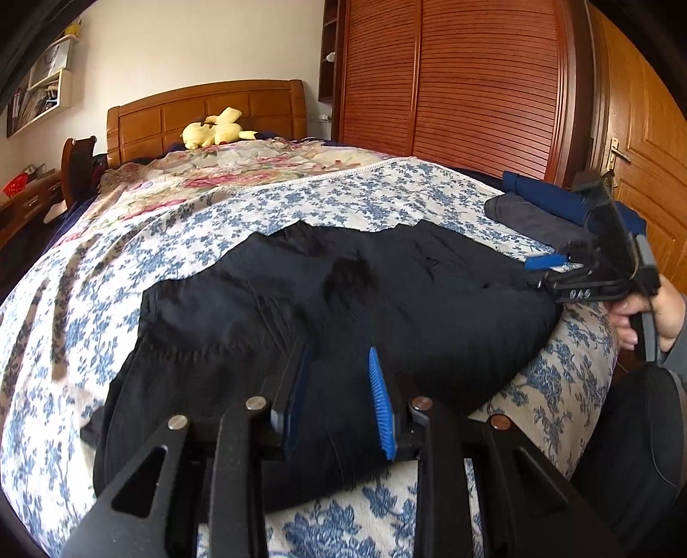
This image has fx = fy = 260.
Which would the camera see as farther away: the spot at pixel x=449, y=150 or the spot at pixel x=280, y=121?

spot at pixel x=280, y=121

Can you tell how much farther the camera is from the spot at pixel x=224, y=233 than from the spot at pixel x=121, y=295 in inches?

6.6

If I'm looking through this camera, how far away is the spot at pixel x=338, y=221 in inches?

19.5

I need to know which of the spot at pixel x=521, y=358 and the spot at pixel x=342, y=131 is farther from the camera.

spot at pixel x=342, y=131

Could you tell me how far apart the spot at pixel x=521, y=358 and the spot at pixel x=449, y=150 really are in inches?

39.7

